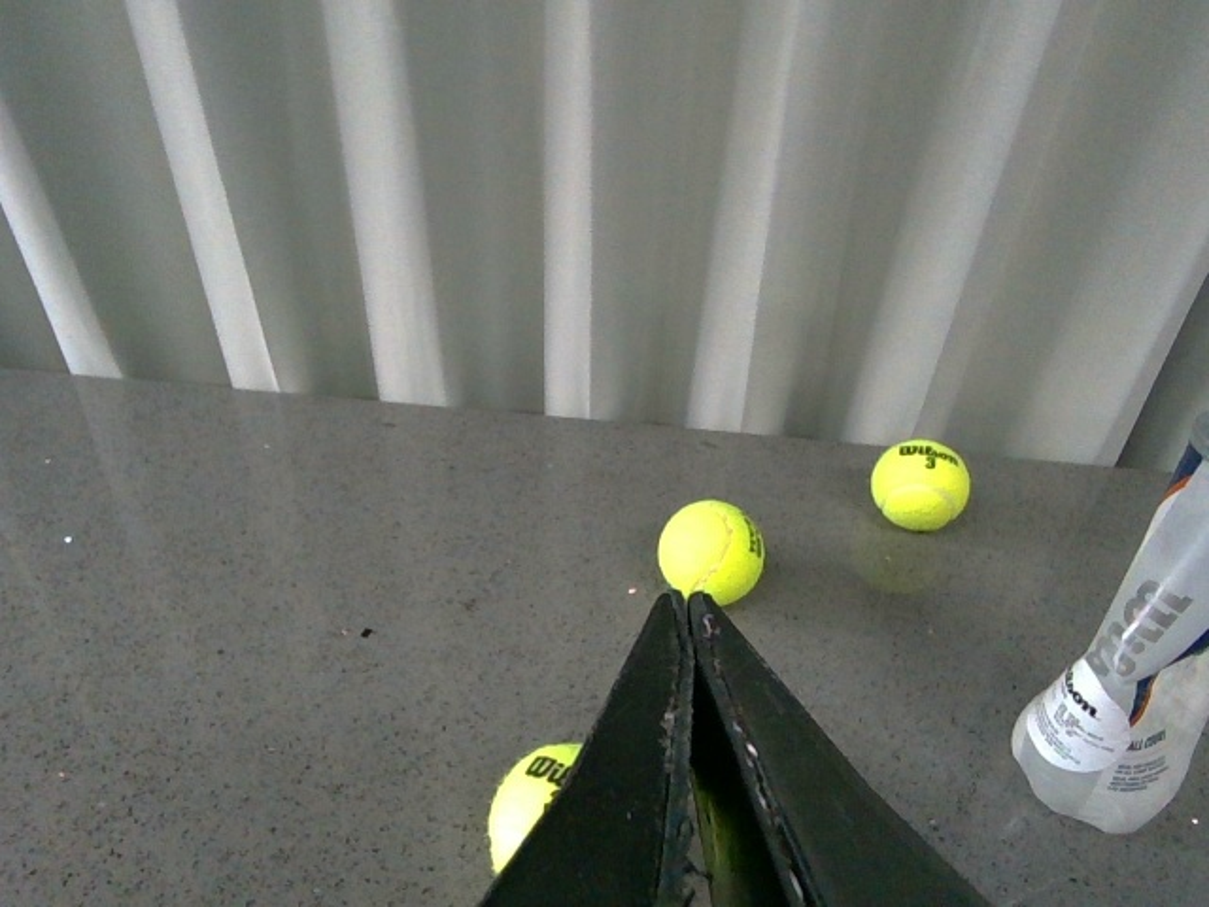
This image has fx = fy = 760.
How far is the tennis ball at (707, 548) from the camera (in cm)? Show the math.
Actual span ≈ 6.4 cm
Endpoints: (662, 536), (762, 564)
Span in the image = √((762 − 662)² + (564 − 536)²) = 104 px
Distance from the camera = focal length × actual span ÷ span in the image = 760 × 6.4 ÷ 104 = 46.8 cm
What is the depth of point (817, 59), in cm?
50.7
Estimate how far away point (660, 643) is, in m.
0.086
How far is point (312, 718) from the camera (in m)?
0.401
